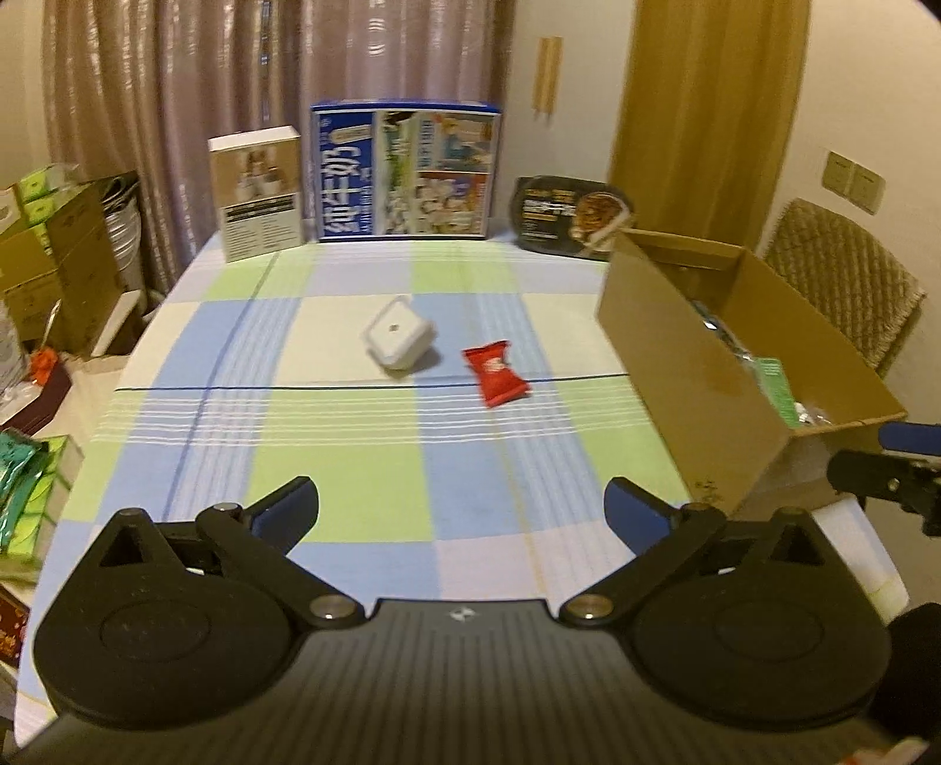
> Width of the white square container at (400, 339) please.
(A) 0.113 m
(B) 0.063 m
(C) 0.035 m
(B) 0.063 m
> Which lies at the greater depth: the small beige box at (259, 193) or the red snack packet at (496, 374)?
(A) the small beige box
(B) the red snack packet
(A) the small beige box
> Out of the black meal tray at (573, 218) and the white square container at (400, 339), which is closer in?
(A) the black meal tray
(B) the white square container
(B) the white square container
> Need depth of the blue milk carton box at (404, 171) from the camera.
(A) 1.686 m
(B) 1.016 m
(C) 2.799 m
(D) 0.612 m
(D) 0.612 m
